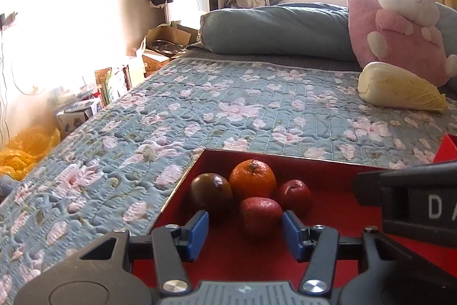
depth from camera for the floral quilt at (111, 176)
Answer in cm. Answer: About 23.4 cm
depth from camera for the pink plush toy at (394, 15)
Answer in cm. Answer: About 40.0 cm
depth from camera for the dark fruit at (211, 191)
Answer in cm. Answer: About 17.6 cm
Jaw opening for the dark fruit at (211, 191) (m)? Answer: About 0.032 m
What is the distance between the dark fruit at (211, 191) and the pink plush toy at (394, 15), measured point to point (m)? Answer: About 0.574 m
